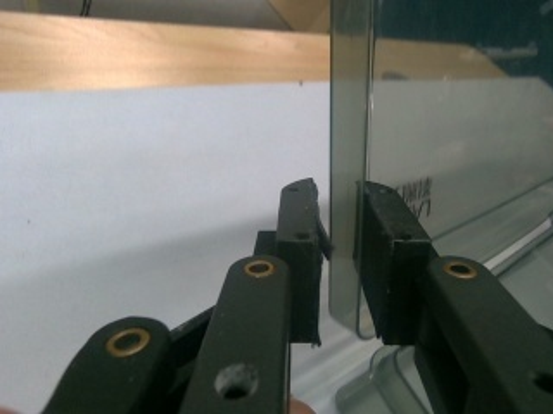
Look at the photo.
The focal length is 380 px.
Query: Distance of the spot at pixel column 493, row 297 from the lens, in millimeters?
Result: Somewhere near 63 millimeters.
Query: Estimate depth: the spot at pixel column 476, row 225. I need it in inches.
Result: It's 7.0 inches away.
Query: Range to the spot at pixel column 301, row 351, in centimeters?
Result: Roughly 13.7 centimeters from the viewpoint.
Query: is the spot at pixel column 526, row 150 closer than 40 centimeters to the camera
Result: yep
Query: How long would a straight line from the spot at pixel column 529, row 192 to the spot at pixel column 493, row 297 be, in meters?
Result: Around 0.171 meters.
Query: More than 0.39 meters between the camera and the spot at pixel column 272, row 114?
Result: nope
